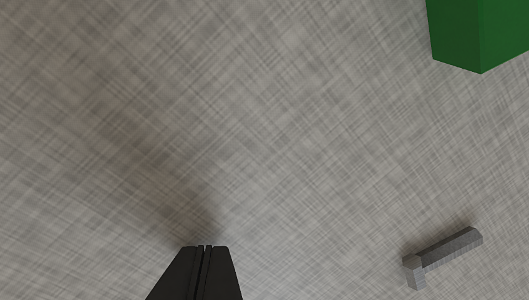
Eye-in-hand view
Relative to the camera, the hex key sits at a depth of 14.5 cm.
Relative to the gripper's fingertips, point x=242, y=6 is positioned 1.4 cm right, 7.8 cm up and 0.8 cm forward.
The lateral correction needed for the hex key is to the right.
The straight-line distance between the gripper tips and point x=434, y=141 is 9.1 cm.
Measured left/right from the fingertips, point x=279, y=249 sits 2.6 cm right.
To be level with point x=279, y=249, the gripper must still advance 1.0 cm.
